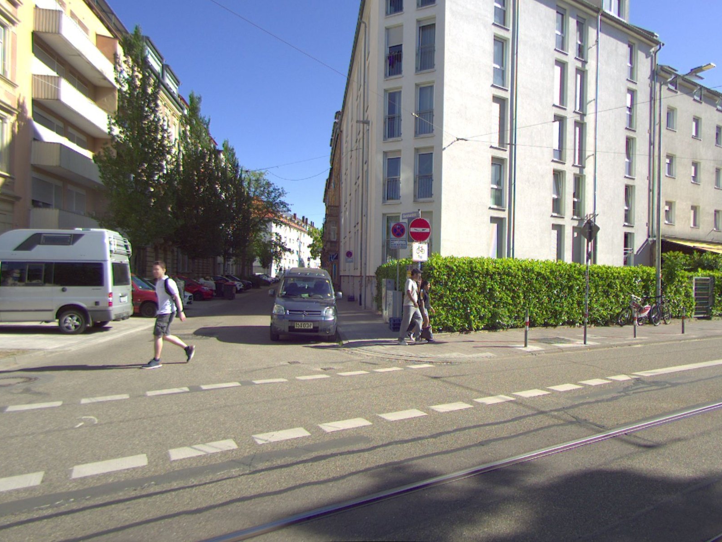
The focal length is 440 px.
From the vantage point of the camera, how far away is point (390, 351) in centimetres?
936

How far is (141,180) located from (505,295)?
51.3 ft

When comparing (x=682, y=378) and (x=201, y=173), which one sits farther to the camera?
(x=201, y=173)

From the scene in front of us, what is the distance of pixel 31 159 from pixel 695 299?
29577 millimetres

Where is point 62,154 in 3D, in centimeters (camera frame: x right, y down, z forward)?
(-1341, -503, 2067)

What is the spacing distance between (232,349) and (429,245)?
11.5 m

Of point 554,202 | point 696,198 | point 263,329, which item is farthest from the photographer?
point 696,198

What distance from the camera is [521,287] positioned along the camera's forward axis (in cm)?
1296

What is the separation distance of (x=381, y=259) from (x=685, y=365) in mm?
13666

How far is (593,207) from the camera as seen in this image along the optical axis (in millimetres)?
23901

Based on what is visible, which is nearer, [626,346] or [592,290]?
[626,346]

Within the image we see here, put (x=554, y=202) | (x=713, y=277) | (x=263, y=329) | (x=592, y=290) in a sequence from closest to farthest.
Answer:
(x=263, y=329), (x=592, y=290), (x=713, y=277), (x=554, y=202)

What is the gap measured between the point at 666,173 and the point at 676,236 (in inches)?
158

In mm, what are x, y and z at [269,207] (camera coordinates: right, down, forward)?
(-10630, -7192, 52642)

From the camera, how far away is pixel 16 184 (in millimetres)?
19394

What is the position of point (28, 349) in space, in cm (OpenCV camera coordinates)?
(-652, 148, 903)

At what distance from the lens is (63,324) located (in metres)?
12.3

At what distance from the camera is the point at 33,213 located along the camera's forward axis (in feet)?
66.0

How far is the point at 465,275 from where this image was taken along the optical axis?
1188 centimetres

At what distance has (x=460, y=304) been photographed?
11.9m

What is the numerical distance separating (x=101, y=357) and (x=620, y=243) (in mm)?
26061

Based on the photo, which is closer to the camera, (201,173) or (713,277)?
(713,277)

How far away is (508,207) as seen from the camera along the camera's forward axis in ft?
68.0
